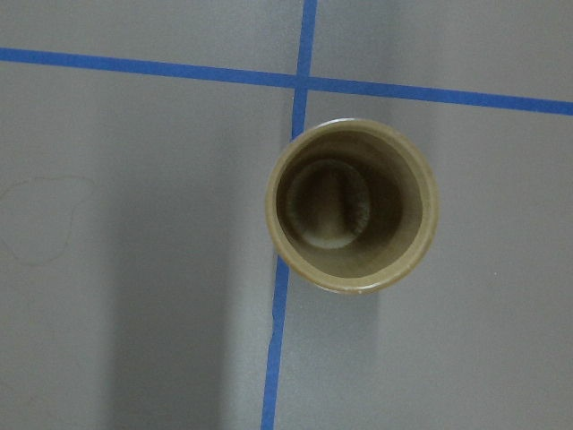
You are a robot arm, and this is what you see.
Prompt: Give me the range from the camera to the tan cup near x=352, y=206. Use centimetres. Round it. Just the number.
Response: 31

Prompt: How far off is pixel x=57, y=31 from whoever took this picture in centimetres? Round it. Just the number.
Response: 32

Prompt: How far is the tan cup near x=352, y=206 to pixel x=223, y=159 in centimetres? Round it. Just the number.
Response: 11

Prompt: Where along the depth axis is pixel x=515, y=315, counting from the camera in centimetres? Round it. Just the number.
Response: 33

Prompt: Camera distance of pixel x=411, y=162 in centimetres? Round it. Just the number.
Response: 22

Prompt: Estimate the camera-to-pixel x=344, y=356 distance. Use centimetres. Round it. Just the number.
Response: 33

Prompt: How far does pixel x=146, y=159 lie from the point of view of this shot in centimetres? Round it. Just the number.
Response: 32

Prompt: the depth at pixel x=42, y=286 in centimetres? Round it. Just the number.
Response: 33

